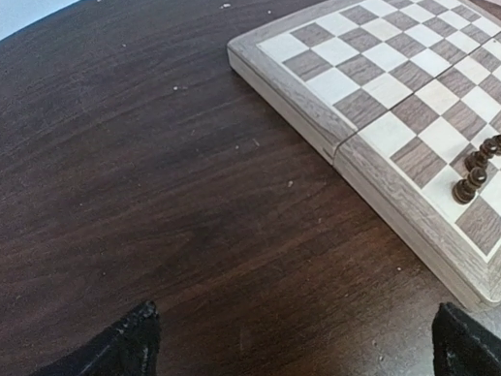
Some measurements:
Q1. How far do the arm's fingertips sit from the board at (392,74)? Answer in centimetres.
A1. roughly 21.3 cm

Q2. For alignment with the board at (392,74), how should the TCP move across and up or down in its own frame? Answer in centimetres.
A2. 7.7 cm right, 4.4 cm up

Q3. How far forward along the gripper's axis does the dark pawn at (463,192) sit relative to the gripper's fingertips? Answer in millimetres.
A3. roughly 96 mm

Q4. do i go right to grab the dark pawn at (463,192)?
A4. yep

